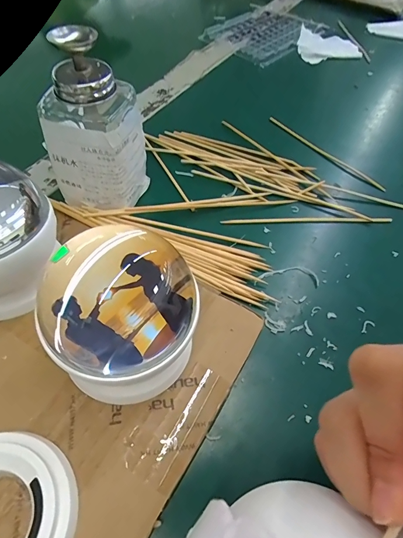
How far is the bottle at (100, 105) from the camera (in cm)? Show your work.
Opposite edges: (74, 25), (105, 209)
Physical span ~ 13.1 cm
Apparent span = sqrt((105 - 74)**2 + (209 - 25)**2) = 187 px
Focal length ~ 350 px
Depth = focal length * physical span / apparent span = 350 * 13.1 / 187 = 24.5 cm
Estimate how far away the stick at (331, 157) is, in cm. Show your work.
Opposite edges: (269, 119), (385, 191)
Physical span ~ 13.7 cm
Apparent span = sqrt((385 - 269)**2 + (191 - 119)**2) = 137 px
Depth = focal length * physical span / apparent span = 350 * 13.7 / 137 = 35.0 cm
